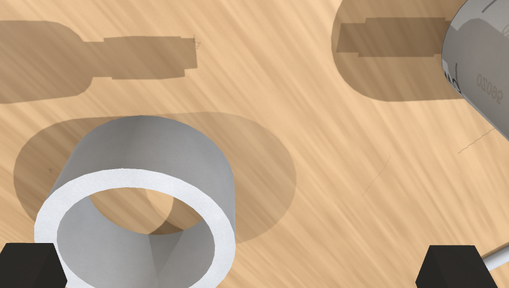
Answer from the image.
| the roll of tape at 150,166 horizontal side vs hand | Left |
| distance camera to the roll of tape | 7 inches |
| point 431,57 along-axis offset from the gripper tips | 5 inches |
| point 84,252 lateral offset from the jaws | Left by 3 inches |
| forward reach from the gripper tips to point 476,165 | 5 inches |
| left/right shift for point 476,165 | Right by 5 inches |
